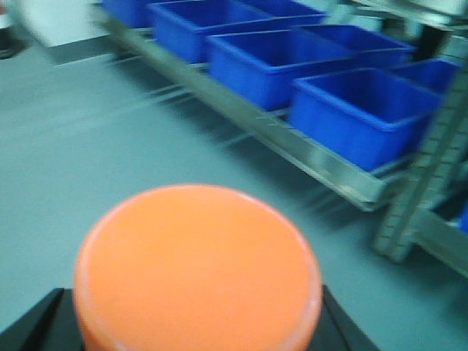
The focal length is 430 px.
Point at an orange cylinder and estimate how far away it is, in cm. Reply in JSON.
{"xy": [197, 284], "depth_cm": 9.0}
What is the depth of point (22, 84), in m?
2.334
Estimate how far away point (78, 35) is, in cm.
242.6
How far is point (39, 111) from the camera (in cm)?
214.2
